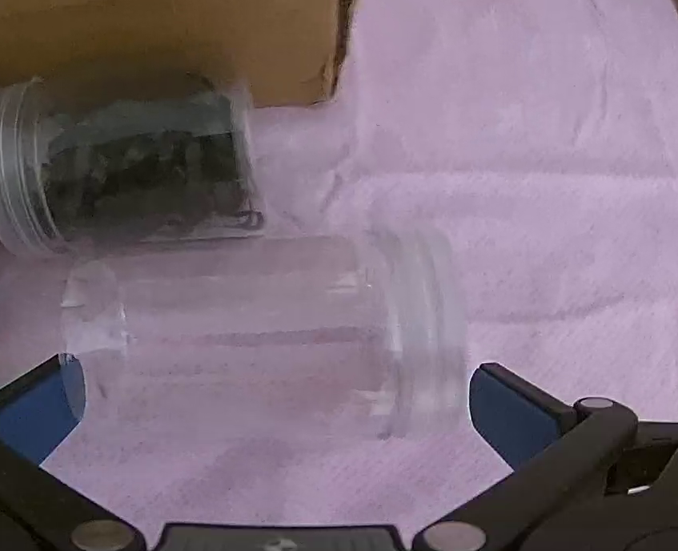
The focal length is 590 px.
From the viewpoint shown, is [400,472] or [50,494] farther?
[400,472]

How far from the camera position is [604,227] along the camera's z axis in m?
0.189

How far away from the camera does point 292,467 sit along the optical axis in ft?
0.521

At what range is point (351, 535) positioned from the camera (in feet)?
0.197

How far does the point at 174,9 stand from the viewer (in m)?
0.142

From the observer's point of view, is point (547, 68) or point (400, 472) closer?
point (400, 472)

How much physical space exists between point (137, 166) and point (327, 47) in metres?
0.069

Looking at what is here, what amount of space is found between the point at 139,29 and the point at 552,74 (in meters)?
0.152

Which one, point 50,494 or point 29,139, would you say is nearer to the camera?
point 50,494

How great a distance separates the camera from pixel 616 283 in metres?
0.182

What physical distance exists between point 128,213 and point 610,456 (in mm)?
125

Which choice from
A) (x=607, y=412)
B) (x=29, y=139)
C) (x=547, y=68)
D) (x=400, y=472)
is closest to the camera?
(x=607, y=412)

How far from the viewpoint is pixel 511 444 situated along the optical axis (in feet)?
0.376

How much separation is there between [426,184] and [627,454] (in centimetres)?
12.4

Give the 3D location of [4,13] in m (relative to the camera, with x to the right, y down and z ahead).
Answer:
(-0.089, -0.069, 0.130)

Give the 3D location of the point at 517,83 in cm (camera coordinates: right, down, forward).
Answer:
(6.8, -7.0, 20.8)

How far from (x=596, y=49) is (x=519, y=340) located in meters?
0.130

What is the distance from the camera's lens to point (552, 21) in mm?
221

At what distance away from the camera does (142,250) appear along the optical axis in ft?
0.497

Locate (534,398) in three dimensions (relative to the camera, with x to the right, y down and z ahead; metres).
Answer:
(0.037, 0.024, 0.108)

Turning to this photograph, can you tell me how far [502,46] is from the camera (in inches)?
8.44

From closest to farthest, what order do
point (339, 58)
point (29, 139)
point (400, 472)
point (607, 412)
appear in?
point (607, 412), point (29, 139), point (400, 472), point (339, 58)

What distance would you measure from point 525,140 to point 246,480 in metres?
0.144
